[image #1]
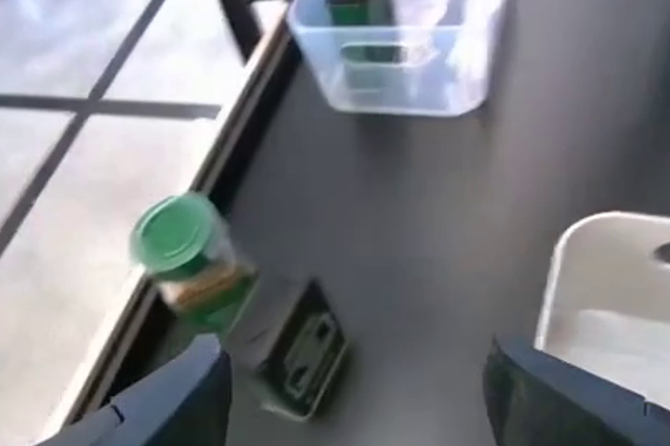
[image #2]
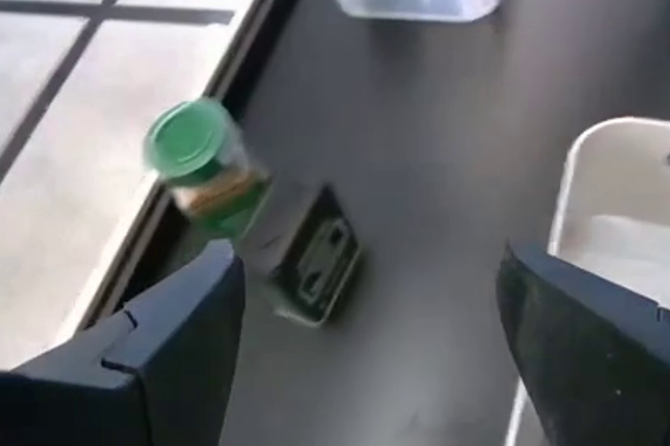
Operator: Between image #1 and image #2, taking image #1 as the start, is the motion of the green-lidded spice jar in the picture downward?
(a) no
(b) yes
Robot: a
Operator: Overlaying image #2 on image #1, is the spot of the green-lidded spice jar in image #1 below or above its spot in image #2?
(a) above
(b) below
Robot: b
